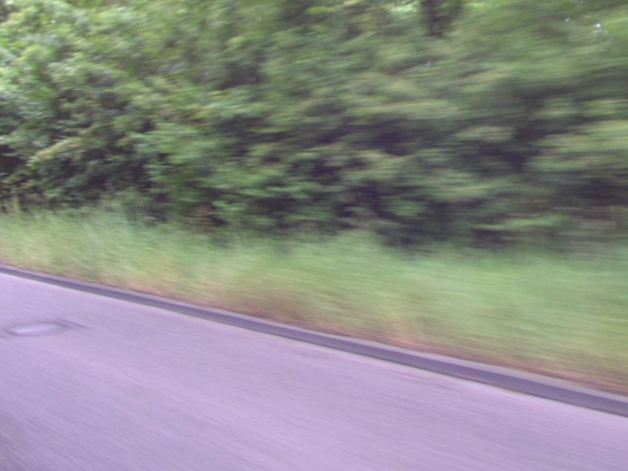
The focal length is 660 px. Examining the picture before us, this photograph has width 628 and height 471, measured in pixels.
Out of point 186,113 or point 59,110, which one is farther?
point 59,110

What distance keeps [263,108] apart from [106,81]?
583 cm

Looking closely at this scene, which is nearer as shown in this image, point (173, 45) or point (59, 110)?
point (173, 45)

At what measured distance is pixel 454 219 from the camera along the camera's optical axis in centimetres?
811

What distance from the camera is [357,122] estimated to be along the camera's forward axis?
30.5 feet

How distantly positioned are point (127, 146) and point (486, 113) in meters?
7.47

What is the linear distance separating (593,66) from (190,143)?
5881 mm

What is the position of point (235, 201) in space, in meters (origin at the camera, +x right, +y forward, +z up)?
(-1.15, 10.18, 0.52)

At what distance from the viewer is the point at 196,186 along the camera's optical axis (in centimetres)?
1103

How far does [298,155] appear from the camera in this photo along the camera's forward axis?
356 inches

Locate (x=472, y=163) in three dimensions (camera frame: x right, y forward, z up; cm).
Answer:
(195, 791, 85)

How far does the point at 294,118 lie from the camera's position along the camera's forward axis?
881 cm

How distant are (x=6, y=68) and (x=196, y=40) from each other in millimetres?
9202

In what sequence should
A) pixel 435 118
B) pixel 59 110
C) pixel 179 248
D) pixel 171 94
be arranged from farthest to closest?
pixel 59 110
pixel 171 94
pixel 179 248
pixel 435 118

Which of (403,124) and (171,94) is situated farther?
(171,94)

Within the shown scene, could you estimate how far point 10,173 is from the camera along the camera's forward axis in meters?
20.4

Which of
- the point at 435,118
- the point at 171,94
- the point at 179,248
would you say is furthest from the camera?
the point at 171,94

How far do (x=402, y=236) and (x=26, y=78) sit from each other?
1131cm

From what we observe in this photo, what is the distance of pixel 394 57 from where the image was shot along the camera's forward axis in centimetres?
793

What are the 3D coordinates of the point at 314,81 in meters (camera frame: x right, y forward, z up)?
(0.02, 9.15, 2.10)

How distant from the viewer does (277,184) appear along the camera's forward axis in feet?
31.3

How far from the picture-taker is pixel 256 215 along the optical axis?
9.74m

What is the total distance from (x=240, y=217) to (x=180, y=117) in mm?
2544
